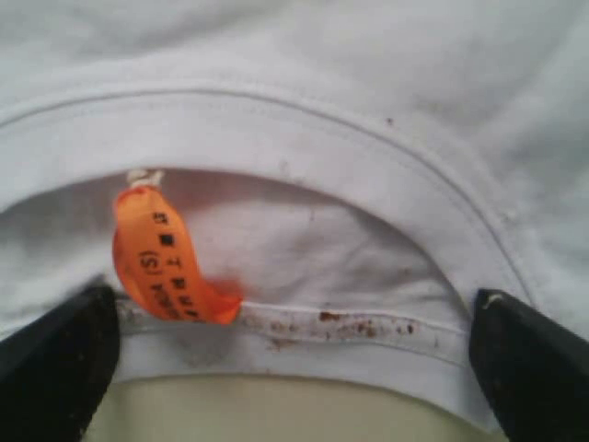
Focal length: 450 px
closer one (point (267,306), the orange neck tag at pixel (156,258)) = the orange neck tag at pixel (156,258)
point (356,202) to point (267,306) dist = 36 mm
the ribbed collar at pixel (304,139) camera depth = 108 mm
point (169,145) distance from lens = 105 mm
measured depth of point (293,213) = 111 mm
point (517,40) z-depth = 108 mm
estimated depth of point (233,247) = 112 mm
distance the ribbed collar at pixel (304,139) to point (517,40) = 55 mm
